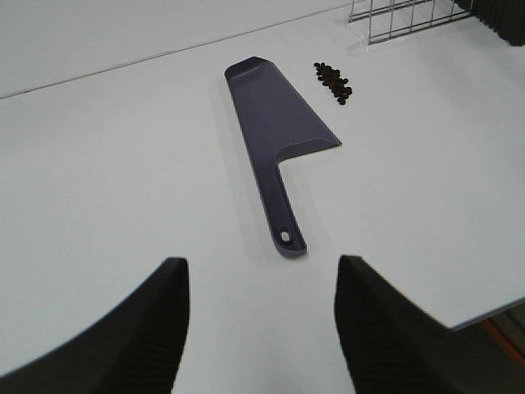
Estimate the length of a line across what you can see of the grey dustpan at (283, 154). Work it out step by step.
Real size ≈ 11.5 cm
Endpoints: (251, 164), (337, 138)
Apparent size = sqrt((337 - 251)^2 + (164 - 138)^2) = 90 px
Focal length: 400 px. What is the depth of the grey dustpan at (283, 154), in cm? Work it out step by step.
Depth = focal length * real size / apparent size = 400 * 11.5 / 90 = 51.1 cm
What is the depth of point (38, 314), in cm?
40.2
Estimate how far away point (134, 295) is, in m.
0.09
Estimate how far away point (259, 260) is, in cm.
41.5
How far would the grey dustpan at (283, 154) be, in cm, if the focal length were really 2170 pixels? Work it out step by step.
Depth = focal length * real size / apparent size = 2170 * 11.5 / 90 = 277.3 cm
